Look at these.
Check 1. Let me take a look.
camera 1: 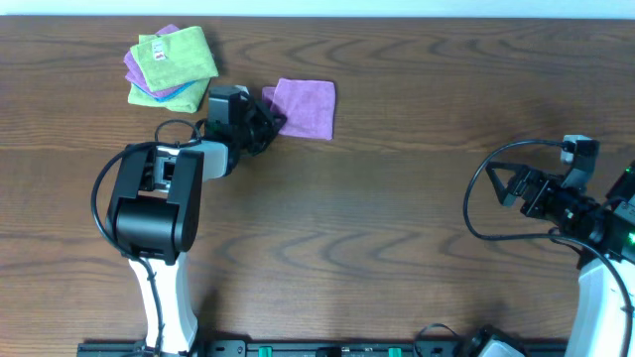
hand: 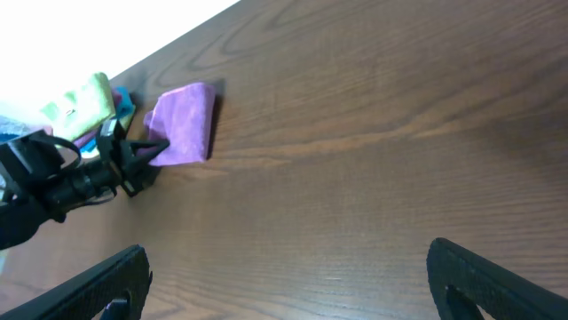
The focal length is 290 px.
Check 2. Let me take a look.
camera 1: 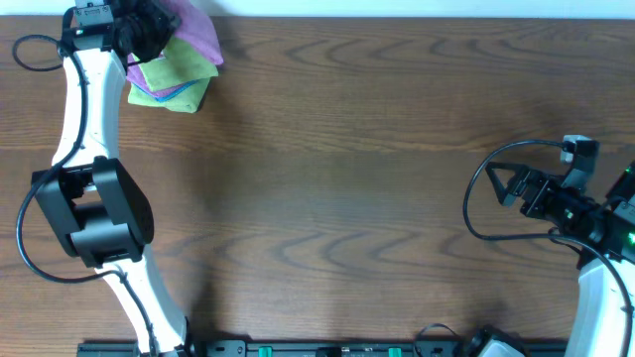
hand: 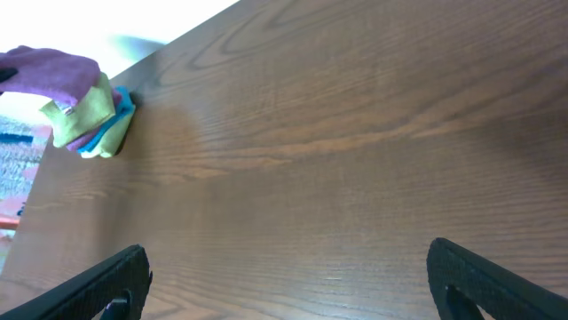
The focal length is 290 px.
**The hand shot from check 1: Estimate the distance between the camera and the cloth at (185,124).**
around 0.468 meters

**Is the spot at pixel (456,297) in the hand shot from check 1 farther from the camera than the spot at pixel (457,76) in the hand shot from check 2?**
no

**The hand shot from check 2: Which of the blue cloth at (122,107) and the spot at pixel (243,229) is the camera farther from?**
the blue cloth at (122,107)

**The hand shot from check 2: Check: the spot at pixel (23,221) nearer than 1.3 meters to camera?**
yes

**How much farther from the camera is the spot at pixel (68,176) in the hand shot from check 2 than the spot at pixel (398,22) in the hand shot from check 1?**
0.419 meters

